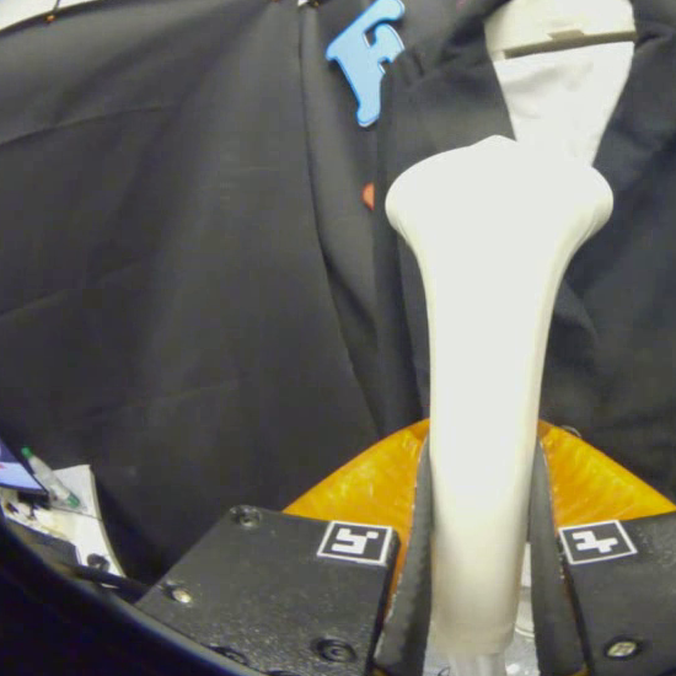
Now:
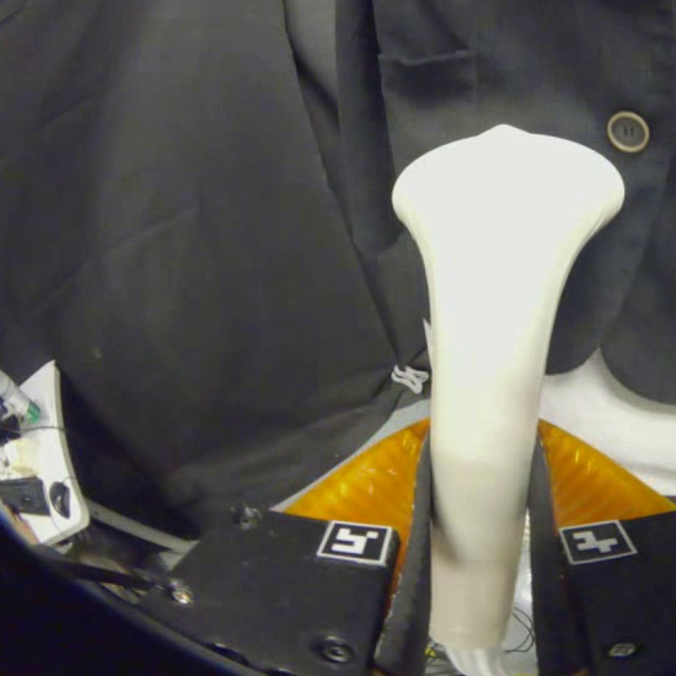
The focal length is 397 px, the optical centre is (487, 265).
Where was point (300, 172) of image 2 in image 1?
[329, 361]
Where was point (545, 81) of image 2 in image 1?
hidden
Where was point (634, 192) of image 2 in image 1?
hidden
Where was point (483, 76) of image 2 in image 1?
hidden
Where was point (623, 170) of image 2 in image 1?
hidden
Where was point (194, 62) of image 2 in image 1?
[235, 251]
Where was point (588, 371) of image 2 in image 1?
hidden
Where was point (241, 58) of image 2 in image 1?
[277, 253]
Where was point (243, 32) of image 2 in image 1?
[278, 227]
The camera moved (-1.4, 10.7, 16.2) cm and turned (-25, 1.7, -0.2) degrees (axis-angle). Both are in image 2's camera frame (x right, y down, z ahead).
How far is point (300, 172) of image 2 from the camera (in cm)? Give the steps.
Match in image 1: (329, 361)
Lens distortion: too large to triangulate
Estimated depth ≈ 84.3 cm
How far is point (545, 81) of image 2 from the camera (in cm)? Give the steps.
Match in image 1: hidden, so can't triangulate
Estimated depth ≈ 19.4 cm
